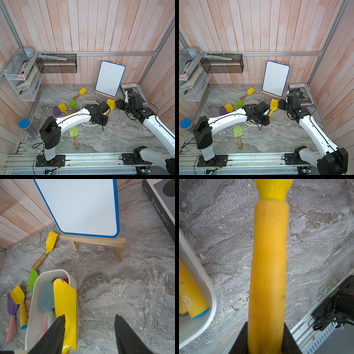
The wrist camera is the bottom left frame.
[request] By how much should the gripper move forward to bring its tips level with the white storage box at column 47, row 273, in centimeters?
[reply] 24.2
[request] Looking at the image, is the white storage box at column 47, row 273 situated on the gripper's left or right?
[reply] left
